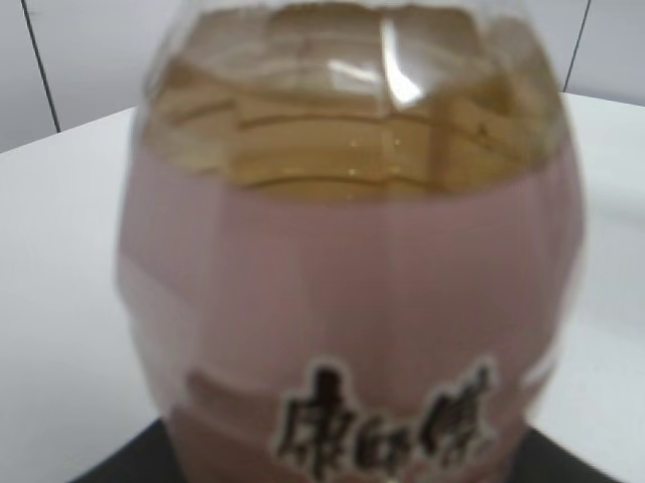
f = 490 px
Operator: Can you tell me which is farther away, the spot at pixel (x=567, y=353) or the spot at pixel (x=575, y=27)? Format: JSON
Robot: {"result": "spot at pixel (x=575, y=27)"}
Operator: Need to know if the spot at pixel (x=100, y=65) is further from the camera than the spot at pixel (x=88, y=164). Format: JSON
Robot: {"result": true}
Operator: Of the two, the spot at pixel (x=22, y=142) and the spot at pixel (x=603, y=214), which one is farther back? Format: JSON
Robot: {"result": "spot at pixel (x=22, y=142)"}
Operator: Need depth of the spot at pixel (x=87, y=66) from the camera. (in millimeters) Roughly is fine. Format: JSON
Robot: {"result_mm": 546}
